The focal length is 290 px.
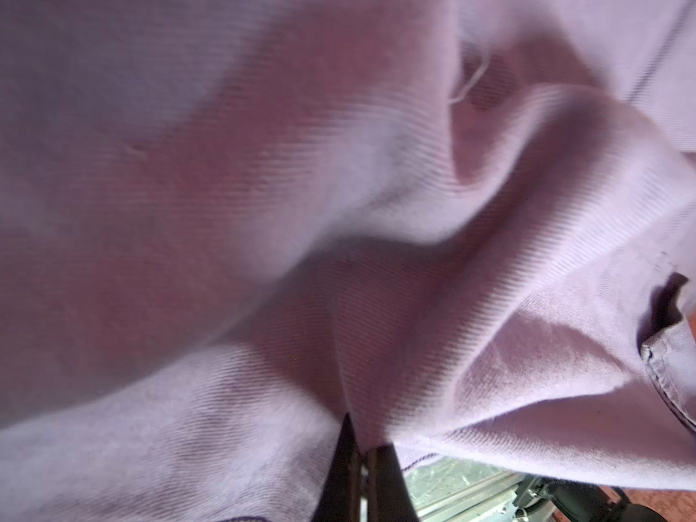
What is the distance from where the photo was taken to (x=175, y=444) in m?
0.098

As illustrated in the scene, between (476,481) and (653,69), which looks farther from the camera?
(476,481)

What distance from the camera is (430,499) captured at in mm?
269

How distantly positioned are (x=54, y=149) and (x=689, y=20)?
0.219 metres

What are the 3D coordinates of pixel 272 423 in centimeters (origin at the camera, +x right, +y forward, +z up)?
(-2.7, 10.8, -5.5)

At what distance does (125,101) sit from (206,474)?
109 mm

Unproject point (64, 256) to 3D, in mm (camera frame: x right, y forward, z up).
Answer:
(-62, 67, 1)

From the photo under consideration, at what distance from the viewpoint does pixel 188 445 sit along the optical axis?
0.100m

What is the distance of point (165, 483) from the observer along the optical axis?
0.333 feet

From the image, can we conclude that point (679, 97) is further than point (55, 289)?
Yes

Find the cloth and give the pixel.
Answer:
[468, 316]

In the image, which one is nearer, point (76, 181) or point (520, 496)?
point (76, 181)

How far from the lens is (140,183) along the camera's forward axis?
64 millimetres

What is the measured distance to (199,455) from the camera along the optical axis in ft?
0.334

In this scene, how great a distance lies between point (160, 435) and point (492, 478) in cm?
38.3

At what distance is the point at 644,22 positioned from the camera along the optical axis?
0.103 m

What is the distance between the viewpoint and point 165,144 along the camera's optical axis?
6.3cm

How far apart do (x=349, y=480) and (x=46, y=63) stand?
9.5 cm
